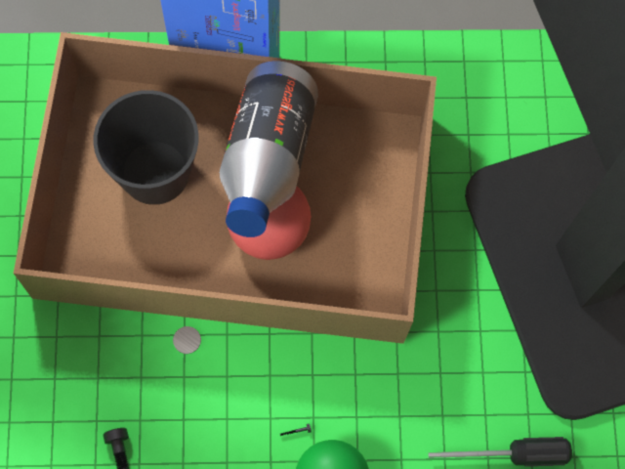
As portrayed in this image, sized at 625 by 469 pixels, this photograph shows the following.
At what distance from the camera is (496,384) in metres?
1.01

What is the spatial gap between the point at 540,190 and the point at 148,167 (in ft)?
1.06

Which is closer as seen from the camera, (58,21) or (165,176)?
(165,176)

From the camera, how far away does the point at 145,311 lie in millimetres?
1016

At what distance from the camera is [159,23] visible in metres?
1.97

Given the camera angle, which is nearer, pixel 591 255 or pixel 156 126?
pixel 591 255

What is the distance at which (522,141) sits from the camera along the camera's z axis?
1072mm

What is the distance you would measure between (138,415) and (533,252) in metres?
0.34

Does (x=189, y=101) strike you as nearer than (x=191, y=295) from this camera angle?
No

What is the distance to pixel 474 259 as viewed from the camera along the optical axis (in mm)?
1040

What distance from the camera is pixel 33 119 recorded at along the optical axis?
1.07 m

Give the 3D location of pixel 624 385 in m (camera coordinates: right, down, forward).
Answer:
(0.245, 0.119, 1.001)

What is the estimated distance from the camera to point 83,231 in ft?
3.40

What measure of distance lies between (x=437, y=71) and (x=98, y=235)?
0.32 meters

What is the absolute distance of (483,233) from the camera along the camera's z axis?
1036mm

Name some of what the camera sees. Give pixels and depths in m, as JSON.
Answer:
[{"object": "bottle", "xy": [267, 144], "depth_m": 0.934}, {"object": "bolt", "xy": [117, 446], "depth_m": 0.973}]

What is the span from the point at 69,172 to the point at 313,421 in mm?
287

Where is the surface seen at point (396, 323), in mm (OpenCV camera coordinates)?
(64, 67, 958)
